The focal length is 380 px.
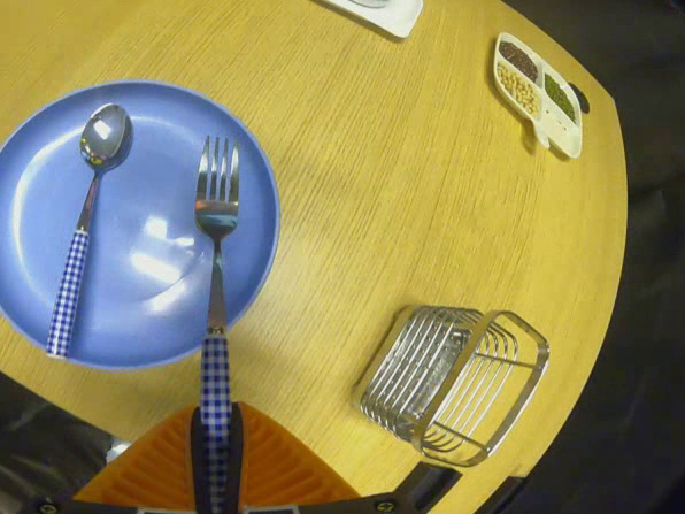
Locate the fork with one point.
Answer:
(217, 235)

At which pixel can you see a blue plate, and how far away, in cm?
(28, 212), 18.0 cm

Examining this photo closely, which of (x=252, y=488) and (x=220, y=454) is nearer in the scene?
(x=252, y=488)

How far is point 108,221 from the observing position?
0.677ft

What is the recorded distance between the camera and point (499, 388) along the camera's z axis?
0.317m

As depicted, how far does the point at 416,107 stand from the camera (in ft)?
1.053

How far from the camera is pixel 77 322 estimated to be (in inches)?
7.31

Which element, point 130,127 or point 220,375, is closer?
point 220,375

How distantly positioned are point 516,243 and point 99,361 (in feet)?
1.184

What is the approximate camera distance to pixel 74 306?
6.79 inches

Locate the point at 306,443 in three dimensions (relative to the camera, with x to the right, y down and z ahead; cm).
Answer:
(-1.7, 15.7, 24.8)

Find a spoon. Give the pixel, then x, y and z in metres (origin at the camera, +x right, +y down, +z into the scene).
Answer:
(85,224), at (-0.153, -0.024, 0.188)

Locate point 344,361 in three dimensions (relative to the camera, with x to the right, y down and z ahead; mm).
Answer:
(4, 86, 265)

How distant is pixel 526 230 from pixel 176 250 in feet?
1.066

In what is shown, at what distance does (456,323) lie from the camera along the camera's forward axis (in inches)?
9.03

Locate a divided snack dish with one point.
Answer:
(539, 94)

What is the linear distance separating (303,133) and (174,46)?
0.452 feet

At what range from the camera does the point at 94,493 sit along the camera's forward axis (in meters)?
0.063

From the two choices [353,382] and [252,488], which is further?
[353,382]

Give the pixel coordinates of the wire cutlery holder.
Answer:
[453,382]

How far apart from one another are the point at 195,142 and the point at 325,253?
0.127 metres

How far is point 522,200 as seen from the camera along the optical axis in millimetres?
357
